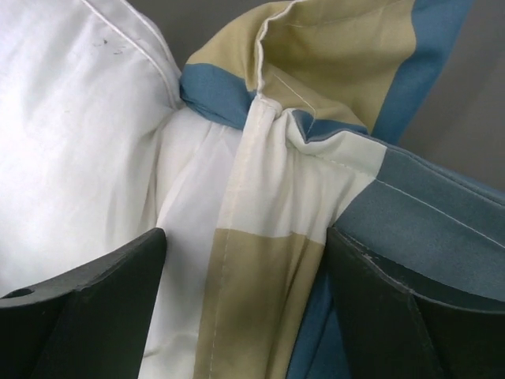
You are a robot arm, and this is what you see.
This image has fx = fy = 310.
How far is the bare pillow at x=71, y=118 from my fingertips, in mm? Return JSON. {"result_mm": 100}
